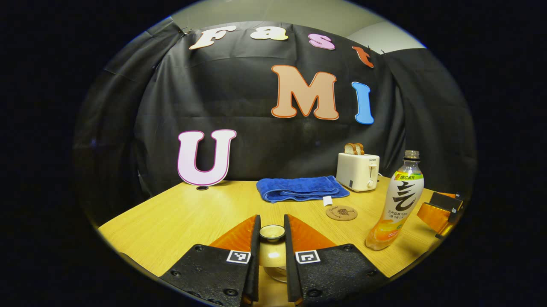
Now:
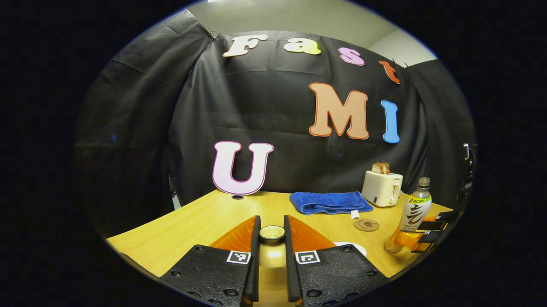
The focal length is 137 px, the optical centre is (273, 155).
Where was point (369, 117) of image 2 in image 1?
[339, 98]
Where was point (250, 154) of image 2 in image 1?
[213, 142]
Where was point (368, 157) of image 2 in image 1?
[339, 138]
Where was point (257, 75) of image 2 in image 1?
[220, 63]
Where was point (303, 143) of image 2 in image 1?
[266, 126]
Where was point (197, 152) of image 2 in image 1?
[161, 145]
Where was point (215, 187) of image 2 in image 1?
[180, 179]
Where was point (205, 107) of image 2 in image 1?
[169, 99]
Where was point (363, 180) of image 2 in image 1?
[336, 163]
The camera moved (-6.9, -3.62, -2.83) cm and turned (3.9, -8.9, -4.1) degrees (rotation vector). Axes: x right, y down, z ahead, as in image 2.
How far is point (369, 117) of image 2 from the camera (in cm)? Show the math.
Match in image 1: (339, 98)
Lens distortion: too large to triangulate
Estimated depth: about 56.5 cm
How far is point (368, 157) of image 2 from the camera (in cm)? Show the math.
Match in image 1: (339, 138)
Lens distortion: too large to triangulate
Estimated depth: about 57.9 cm
